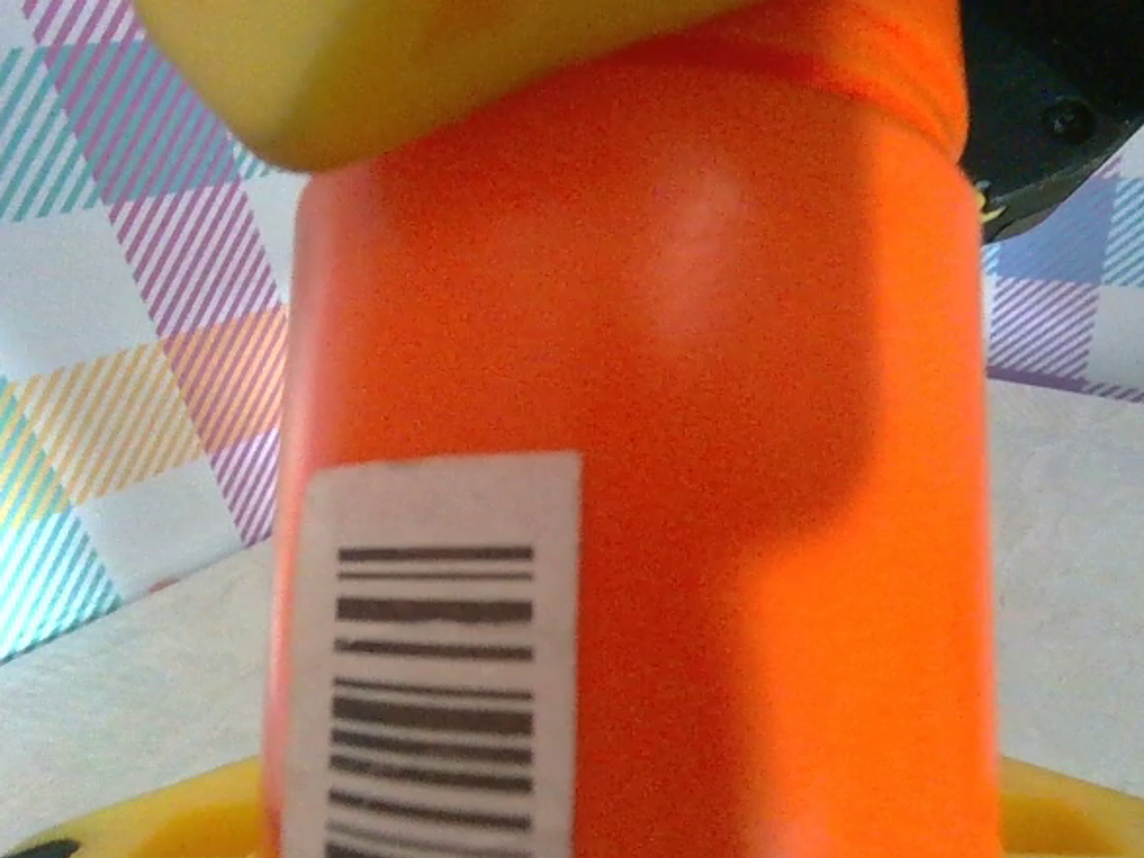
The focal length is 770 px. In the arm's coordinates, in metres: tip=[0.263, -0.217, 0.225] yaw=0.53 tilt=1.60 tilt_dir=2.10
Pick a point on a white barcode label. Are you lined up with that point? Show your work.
White barcode label: at (432, 703)
Going straight down, the gripper lands: below the picture
Gap right in the picture: about -0.008 m
Gap up in the picture: about -0.031 m (measured parallel to the ground, though from here the point appears above the landing spot)
Picture right, in the arm's axes = (cos(yaw), sin(yaw)) = (cos(0.53), sin(0.53)) = (0.863, 0.506)
Picture up, in the arm's axes = (-sin(yaw), cos(yaw)) = (-0.506, 0.863)
Move = gap right * picture right + gap up * picture up = -0.008 * (0.863, 0.506) + (-0.031) * (-0.506, 0.863) = (0.009, -0.031) m
New position = tip + move = (0.263, -0.217) + (0.009, -0.031) = (0.272, -0.248) m
Length of the move = sqrt(0.009^2 + (-0.031)^2) = 0.032 m
Lined up (within 0.02 m)? 0.032 >= 0.02, so no
